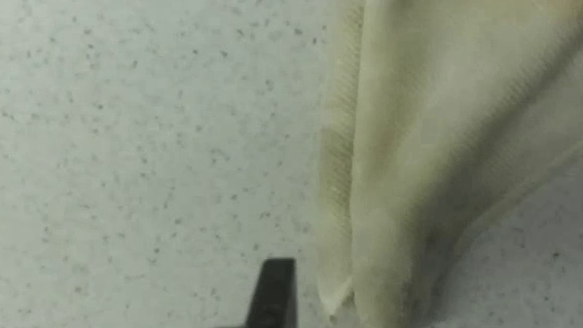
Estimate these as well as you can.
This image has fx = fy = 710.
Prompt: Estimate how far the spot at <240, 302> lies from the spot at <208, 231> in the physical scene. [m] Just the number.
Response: 0.033

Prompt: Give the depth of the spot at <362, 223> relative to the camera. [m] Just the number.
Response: 0.255

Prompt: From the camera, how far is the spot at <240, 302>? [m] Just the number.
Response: 0.287

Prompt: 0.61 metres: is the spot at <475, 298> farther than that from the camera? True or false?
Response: False

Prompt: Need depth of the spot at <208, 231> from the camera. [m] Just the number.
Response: 0.278

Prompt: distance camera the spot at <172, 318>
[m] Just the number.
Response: 0.291

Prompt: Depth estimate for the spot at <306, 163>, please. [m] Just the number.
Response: 0.265

